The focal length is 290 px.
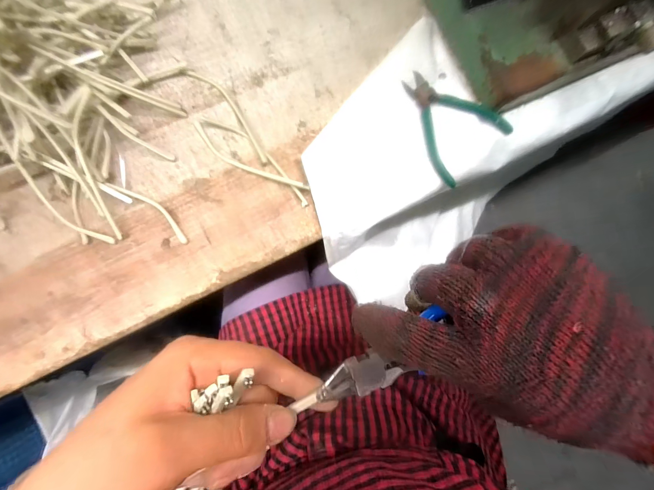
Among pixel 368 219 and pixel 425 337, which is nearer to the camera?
pixel 425 337

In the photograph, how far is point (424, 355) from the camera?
14.8cm

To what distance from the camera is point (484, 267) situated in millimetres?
151

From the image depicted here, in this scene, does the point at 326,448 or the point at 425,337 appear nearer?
the point at 425,337

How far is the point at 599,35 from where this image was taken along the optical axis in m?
0.288

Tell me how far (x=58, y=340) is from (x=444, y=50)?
49.3 cm

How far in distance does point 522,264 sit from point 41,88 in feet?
1.337

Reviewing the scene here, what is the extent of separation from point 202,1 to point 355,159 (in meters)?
0.244

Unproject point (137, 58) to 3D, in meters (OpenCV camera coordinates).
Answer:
(-0.200, -0.197, 0.311)

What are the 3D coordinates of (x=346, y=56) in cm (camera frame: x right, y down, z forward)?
(2.2, -21.4, 33.5)

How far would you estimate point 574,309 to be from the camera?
135 mm

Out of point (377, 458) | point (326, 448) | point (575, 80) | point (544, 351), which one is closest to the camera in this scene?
point (544, 351)

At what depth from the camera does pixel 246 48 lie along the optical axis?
324 mm

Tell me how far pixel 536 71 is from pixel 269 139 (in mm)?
286

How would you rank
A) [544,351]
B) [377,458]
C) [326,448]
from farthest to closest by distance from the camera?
[326,448] → [377,458] → [544,351]

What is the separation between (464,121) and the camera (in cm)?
32.3

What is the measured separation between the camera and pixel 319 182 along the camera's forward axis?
30.4cm

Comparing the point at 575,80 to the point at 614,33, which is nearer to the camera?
the point at 614,33

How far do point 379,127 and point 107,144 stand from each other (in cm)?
27.8

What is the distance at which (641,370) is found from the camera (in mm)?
134

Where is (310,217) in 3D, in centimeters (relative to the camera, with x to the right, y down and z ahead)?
(-1.8, -2.9, 30.6)

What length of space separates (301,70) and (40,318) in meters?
0.359

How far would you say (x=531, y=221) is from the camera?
42.35 inches
